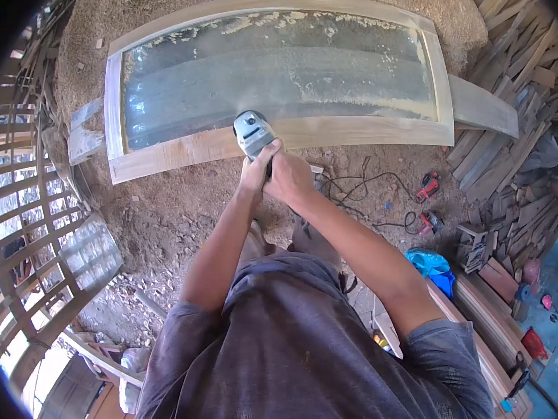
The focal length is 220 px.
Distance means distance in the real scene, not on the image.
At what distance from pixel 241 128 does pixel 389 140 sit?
0.396m

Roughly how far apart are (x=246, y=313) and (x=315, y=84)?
53.8cm

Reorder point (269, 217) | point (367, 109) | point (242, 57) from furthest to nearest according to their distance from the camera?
point (269, 217)
point (367, 109)
point (242, 57)

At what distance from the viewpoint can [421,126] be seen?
51.2 cm

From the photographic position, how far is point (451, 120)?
1.631 feet

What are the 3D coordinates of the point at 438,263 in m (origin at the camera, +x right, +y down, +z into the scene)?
(1.204, 0.402, 1.264)

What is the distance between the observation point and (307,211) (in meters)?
0.378

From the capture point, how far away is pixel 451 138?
51.9 cm

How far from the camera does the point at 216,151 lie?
0.515 meters

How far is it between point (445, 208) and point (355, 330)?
185.9 centimetres

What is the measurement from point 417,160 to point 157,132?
1.624 m

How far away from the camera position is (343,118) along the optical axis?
50.8 centimetres

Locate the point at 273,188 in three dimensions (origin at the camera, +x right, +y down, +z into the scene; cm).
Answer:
(-1.1, -4.1, 41.4)

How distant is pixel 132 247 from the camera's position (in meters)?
1.318

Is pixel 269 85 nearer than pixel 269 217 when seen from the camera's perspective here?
Yes

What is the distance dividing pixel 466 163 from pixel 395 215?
2.983 feet

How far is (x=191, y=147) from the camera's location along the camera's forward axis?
1.661 ft

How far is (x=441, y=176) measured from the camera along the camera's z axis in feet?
4.637

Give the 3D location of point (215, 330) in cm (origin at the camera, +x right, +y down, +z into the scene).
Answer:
(-9.9, 18.0, 27.7)

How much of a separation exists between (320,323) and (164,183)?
122.7cm

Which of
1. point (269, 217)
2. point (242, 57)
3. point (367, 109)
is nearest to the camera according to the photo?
point (242, 57)

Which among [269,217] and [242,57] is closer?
[242,57]
